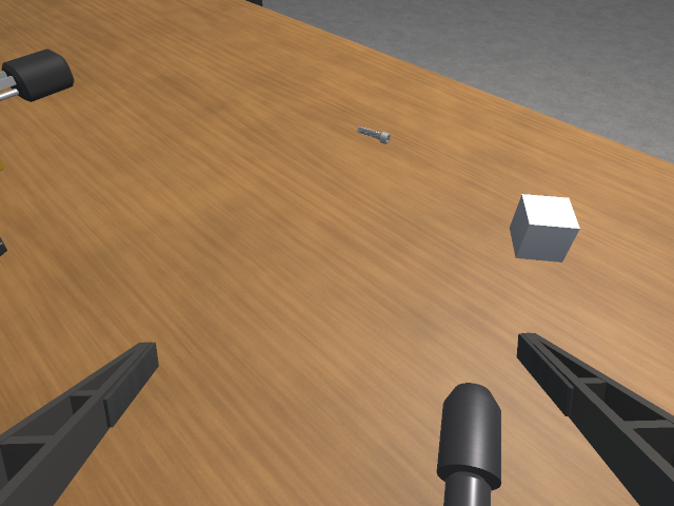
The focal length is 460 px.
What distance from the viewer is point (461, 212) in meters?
0.271

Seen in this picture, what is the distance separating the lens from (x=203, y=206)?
10.75 inches

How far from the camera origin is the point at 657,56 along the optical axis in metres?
2.043

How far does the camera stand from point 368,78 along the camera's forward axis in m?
0.393

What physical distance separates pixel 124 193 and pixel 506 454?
24.8cm

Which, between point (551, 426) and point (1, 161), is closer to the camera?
point (551, 426)

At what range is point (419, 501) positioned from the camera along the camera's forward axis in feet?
0.530

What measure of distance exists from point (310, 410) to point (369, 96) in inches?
10.54

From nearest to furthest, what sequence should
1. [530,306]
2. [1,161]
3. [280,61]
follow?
[530,306] < [1,161] < [280,61]

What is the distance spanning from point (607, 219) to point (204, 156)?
0.254 meters

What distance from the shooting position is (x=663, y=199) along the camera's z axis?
28.0cm

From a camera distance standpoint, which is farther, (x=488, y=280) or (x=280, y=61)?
(x=280, y=61)

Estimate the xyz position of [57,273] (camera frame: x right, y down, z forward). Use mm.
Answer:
(-143, 11, 235)

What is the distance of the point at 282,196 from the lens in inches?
11.02

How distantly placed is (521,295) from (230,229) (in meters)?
0.159

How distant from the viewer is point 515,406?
0.187 m

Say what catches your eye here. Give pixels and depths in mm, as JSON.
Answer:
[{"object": "charger", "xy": [35, 76], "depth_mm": 347}, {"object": "plug", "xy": [470, 446], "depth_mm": 154}, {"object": "cube", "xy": [543, 228], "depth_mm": 228}, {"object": "bolt", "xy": [375, 134], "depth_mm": 320}]

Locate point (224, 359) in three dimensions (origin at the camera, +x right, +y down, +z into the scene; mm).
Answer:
(-49, 47, 200)
